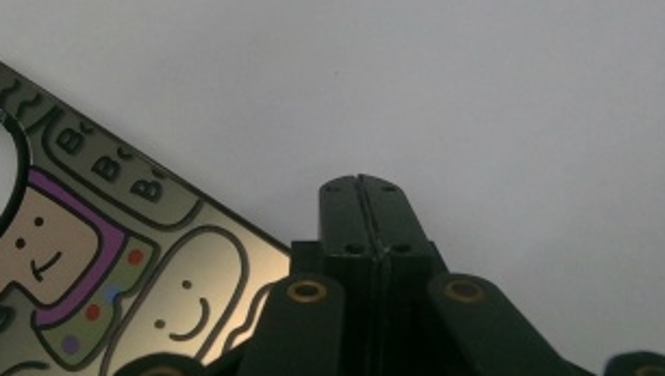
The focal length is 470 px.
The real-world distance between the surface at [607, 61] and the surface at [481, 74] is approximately 34 mm.
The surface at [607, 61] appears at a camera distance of 134 mm.
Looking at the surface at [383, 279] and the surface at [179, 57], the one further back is the surface at [179, 57].
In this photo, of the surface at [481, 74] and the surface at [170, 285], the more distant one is the surface at [481, 74].
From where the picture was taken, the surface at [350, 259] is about 76 mm away.
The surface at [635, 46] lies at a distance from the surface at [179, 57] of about 133 mm.
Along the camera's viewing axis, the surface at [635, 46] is 135 mm out.
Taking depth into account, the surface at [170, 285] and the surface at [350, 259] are 59 mm apart.
